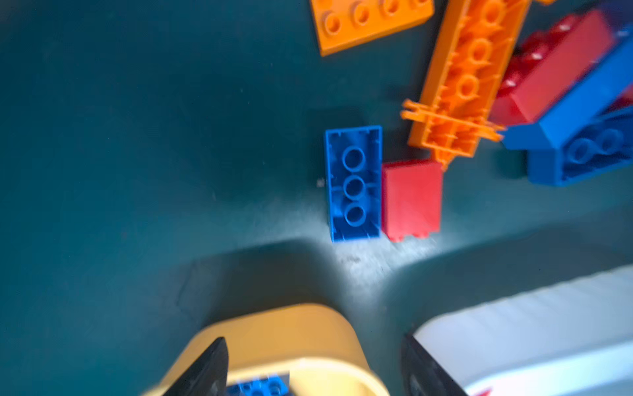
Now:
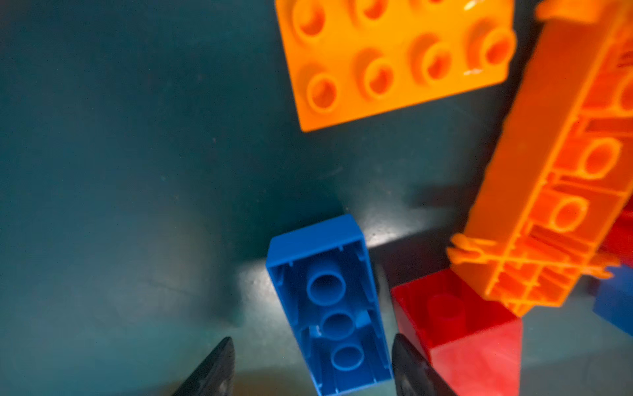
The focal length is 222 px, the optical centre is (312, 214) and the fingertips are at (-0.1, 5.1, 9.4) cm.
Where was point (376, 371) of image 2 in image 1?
[369, 228]
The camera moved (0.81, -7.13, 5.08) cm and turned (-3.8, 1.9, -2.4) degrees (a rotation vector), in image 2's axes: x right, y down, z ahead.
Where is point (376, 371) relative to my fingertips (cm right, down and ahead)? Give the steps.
In image 1: (369, 228)
Lens distortion: small
With the camera's turn undone = (369, 228) rotated by (3.8, -1.9, 2.4) degrees = (361, 215)
Parallax in y = 215 − 371 = -156 px
Pixels from centre = 215 − 214 = 1 px
Depth = (focal length × move down − pixels from centre × move ahead) ÷ parallax = (222 × (-7.13) − 1 × 5.08) ÷ (-156) = (-1582.86 − 5.08) ÷ (-156) = -1587.94 ÷ (-156) = 10.2 cm
Right of the camera ≈ 2.9 cm
Down from the camera ≈ 6.7 cm
From the fingertips = (right, down, depth) − fingertips = (2.9, 6.7, 10.2) − (-0.1, 5.1, 9.4) = (3.0, 1.6, 0.8) cm
Is that point where the fingertips would close? maybe
